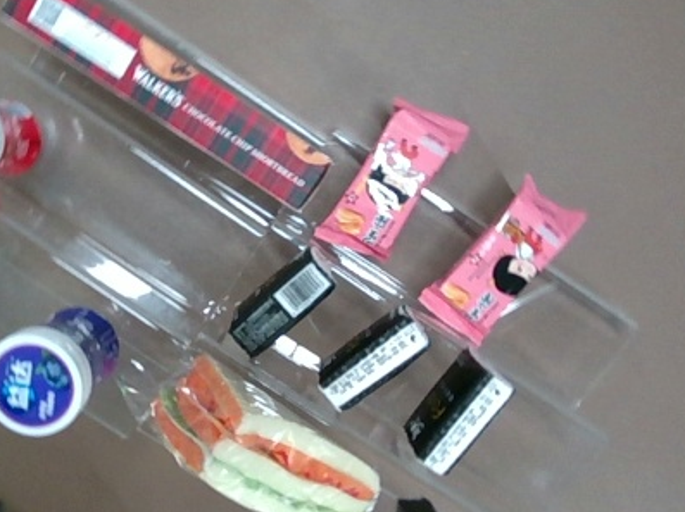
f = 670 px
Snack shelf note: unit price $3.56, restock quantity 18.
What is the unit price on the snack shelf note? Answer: $3.56
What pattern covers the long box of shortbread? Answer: Red tartan plaid
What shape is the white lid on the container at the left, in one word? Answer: Round
how far forward must the claw go to be level with the sandwich at pixel x=271, y=447 Answer: 17.9cm
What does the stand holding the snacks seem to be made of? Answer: It seems to be made of clear plastic.
gripper to the sandwich at pixel x=271, y=447: go left or go right? Answer: Right
